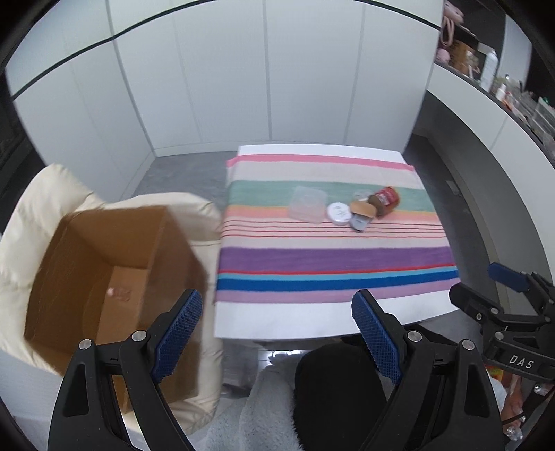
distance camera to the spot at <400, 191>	20.1 in.
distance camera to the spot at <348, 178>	21.0 in.
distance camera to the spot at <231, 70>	34.1 in.
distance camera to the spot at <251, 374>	26.7 in.
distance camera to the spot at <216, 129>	47.3 in.
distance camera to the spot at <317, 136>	47.5 in.
